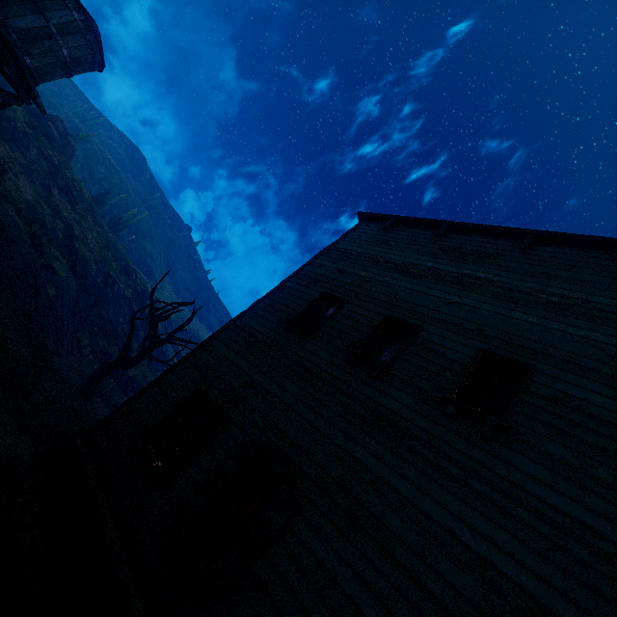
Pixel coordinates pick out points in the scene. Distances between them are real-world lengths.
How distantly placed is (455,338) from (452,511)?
3.03m

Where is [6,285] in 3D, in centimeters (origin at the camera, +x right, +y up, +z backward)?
(-1036, 78, -1058)

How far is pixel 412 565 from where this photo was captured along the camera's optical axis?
3.63 metres

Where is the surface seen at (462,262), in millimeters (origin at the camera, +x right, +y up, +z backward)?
(3834, 1142, -7691)

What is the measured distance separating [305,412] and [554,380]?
13.4ft

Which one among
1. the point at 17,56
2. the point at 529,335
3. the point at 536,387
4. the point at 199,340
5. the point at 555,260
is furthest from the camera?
the point at 199,340

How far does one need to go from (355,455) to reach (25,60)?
15.9 m

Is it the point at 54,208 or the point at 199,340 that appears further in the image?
the point at 199,340

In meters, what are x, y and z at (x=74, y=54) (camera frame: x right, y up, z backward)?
(-8.58, 9.33, -11.33)

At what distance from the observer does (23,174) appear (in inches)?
768

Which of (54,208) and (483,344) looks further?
(54,208)

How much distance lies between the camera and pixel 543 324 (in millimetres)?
5676

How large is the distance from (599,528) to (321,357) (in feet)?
14.8

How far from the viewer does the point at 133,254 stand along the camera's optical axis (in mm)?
52500

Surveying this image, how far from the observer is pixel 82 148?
5109 cm

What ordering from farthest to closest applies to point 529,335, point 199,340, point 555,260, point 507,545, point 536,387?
point 199,340, point 555,260, point 529,335, point 536,387, point 507,545

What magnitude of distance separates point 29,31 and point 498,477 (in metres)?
17.5

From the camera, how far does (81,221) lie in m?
24.4

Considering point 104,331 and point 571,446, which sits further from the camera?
point 104,331

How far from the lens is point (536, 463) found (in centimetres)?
408

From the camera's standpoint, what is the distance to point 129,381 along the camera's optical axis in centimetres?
2252

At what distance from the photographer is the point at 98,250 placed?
25109 mm

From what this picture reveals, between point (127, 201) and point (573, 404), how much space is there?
6582 centimetres
